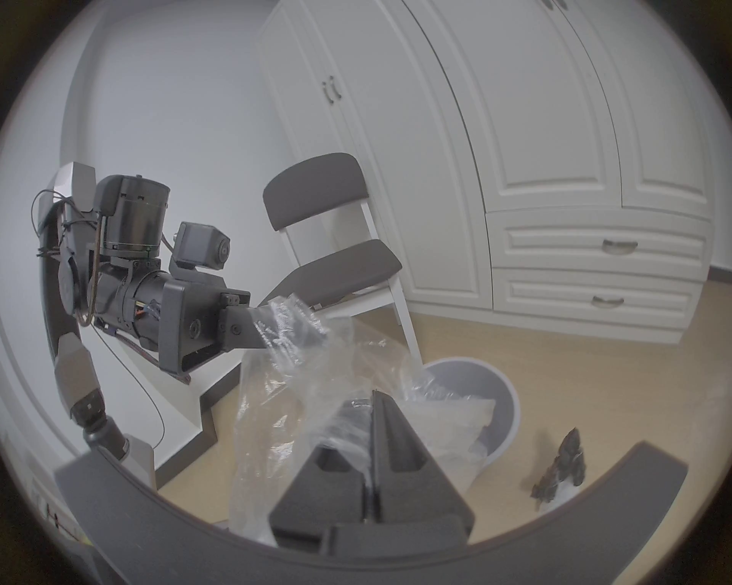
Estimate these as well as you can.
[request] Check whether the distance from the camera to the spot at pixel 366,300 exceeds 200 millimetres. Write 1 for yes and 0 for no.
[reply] 1
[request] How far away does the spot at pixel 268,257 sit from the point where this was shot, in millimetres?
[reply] Relative to the camera, the spot at pixel 268,257 sits at a depth of 1041 millimetres.
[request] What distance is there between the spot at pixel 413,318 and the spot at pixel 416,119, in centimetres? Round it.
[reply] The real-world distance between the spot at pixel 413,318 and the spot at pixel 416,119 is approximately 80 centimetres.
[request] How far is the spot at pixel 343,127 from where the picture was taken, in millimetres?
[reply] In camera coordinates, the spot at pixel 343,127 has a depth of 622 millimetres.
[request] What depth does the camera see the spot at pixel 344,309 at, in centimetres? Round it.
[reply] In camera coordinates, the spot at pixel 344,309 has a depth of 46 centimetres.
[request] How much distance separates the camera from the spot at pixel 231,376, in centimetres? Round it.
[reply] The distance from the camera to the spot at pixel 231,376 is 90 centimetres.
